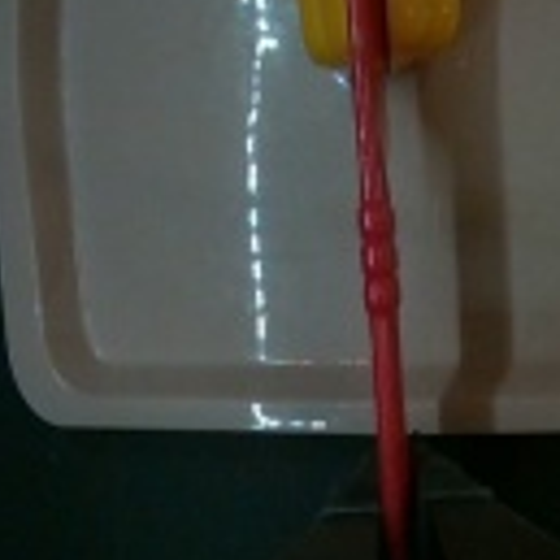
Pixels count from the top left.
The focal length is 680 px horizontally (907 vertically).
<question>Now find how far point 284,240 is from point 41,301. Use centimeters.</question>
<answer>About 6.6 cm</answer>
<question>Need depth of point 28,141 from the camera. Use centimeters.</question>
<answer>About 18.8 cm</answer>
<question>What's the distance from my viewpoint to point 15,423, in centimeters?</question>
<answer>About 20.1 cm</answer>
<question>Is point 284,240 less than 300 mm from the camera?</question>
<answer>Yep</answer>
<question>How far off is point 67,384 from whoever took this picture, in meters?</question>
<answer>About 0.186 m</answer>
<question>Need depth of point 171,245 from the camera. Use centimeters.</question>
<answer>About 18.2 cm</answer>
